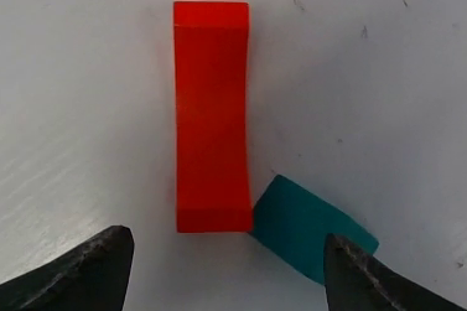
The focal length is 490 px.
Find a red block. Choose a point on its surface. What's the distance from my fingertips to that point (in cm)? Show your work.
Where the fingertips would meet: at (224, 242), depth ≈ 14.9 cm
Red block: at (212, 29), depth ≈ 16.3 cm
Forward = object depth − fingertip depth = 16.3 − 14.9 = 1.4 cm
Right of the fingertips ≈ -0.5 cm
Down from the fingertips ≈ -7.0 cm
Straight-line distance = √(forward² + right² + down²) = √(1.4² + (-0.5)² + (-7.0)²) = 7.2 cm
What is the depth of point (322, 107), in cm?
18.7
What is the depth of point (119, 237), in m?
0.143
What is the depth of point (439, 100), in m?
0.191
